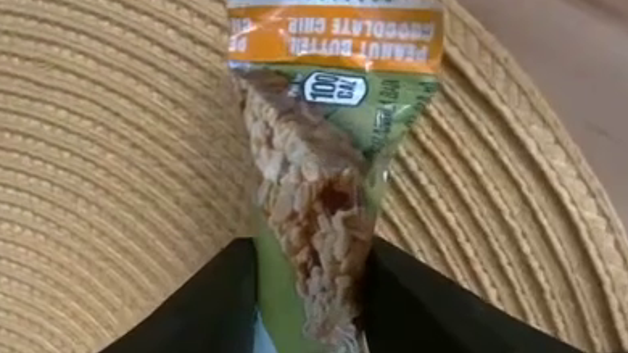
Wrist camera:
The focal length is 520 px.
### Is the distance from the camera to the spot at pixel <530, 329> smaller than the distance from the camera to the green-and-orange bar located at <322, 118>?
Yes

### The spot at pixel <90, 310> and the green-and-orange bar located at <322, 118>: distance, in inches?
~3.9 inches

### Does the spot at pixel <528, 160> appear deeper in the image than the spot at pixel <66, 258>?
No

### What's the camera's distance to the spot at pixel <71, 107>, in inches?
Roughly 5.4 inches.

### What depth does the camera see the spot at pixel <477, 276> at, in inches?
Estimated at 5.0 inches.

